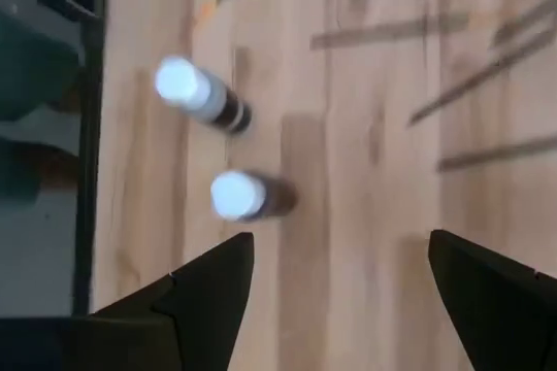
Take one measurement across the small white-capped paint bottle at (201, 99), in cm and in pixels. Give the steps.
Actual size ~ 3.1 cm
Endpoints: (193, 116), (214, 76)
Size in pixels = sqrt((214 - 193)**2 + (116 - 76)**2) = 45 px
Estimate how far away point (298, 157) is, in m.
0.288
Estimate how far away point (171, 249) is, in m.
0.302
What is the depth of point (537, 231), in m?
0.252
